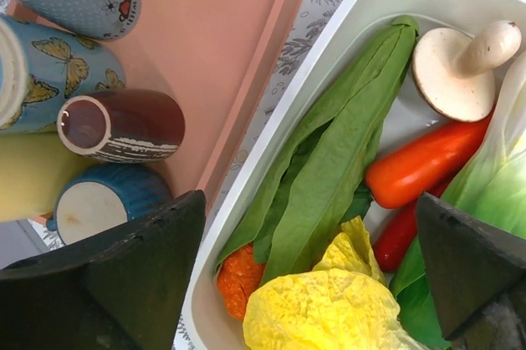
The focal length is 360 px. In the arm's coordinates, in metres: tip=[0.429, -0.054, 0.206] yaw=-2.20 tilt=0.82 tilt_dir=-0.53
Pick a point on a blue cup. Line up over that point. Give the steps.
Blue cup: pixel (28, 65)
Where the gripper would land: (326, 168)
Offset right in the image ≈ -0.189 m
Offset up in the image ≈ 0.070 m
Image right, in the arm's axes = (cos(yaw), sin(yaw)) = (cos(-2.20), sin(-2.20)) = (-0.589, -0.808)
Image up, in the arm's axes = (-sin(yaw), cos(yaw)) = (0.808, -0.589)
Move = offset right × image right + offset up × image up = -0.189 × (-0.589, -0.808) + 0.070 × (0.808, -0.589) = (0.168, 0.111) m
Goal = tip + move = (0.429, -0.054) + (0.168, 0.111) = (0.597, 0.057) m
Distance to move = √(0.168² + 0.111²) = 0.201 m
Already lined up (within 0.02 m)? 0.201 ≥ 0.02, so no
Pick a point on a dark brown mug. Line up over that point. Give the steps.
Dark brown mug: pixel (120, 124)
Where the gripper would land: (326, 168)
Offset right in the image ≈ -0.146 m
Offset up in the image ≈ 0.032 m
Image right, in the arm's axes = (cos(yaw), sin(yaw)) = (cos(-2.20), sin(-2.20)) = (-0.589, -0.808)
Image up, in the arm's axes = (-sin(yaw), cos(yaw)) = (0.808, -0.589)
Move = offset right × image right + offset up × image up = -0.146 × (-0.589, -0.808) + 0.032 × (0.808, -0.589) = (0.112, 0.099) m
Goal = tip + move = (0.429, -0.054) + (0.112, 0.099) = (0.541, 0.045) m
Distance to move = √(0.112² + 0.099²) = 0.149 m
Already lined up (within 0.02 m)? 0.149 ≥ 0.02, so no
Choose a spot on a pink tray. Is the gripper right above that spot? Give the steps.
Pink tray: pixel (199, 53)
Where the gripper would land: (326, 168)
Offset right in the image ≈ -0.118 m
Offset up in the image ≈ 0.099 m
Image right, in the arm's axes = (cos(yaw), sin(yaw)) = (cos(-2.20), sin(-2.20)) = (-0.589, -0.808)
Image up, in the arm's axes = (-sin(yaw), cos(yaw)) = (0.808, -0.589)
Move = offset right × image right + offset up × image up = -0.118 × (-0.589, -0.808) + 0.099 × (0.808, -0.589) = (0.149, 0.037) m
Goal = tip + move = (0.429, -0.054) + (0.149, 0.037) = (0.578, -0.017) m
Distance to move = √(0.149² + 0.037²) = 0.154 m
Lined up (within 0.02 m)? 0.154 ≥ 0.02, so no
